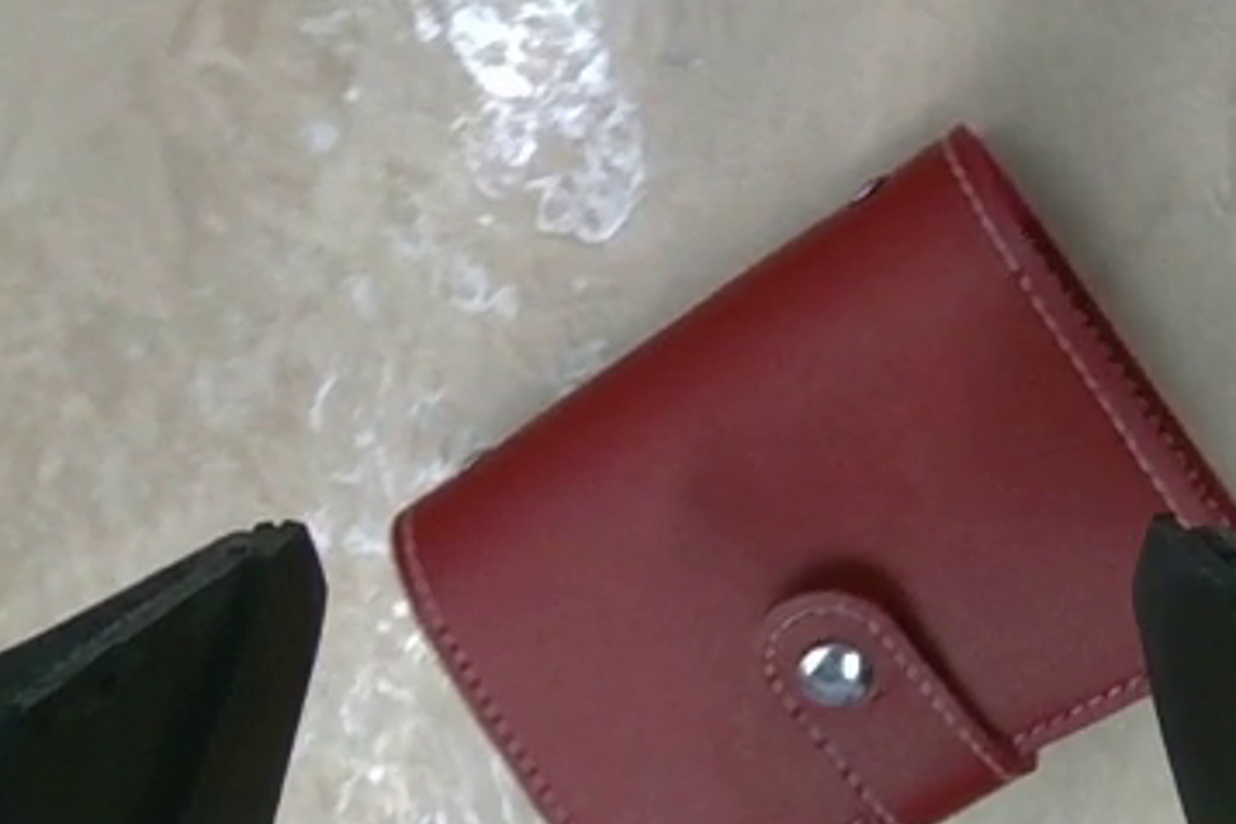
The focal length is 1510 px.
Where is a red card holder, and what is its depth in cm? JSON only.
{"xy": [766, 583], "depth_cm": 20.8}
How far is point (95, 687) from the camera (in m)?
0.100
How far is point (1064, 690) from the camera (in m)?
0.203
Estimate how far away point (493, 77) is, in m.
0.234
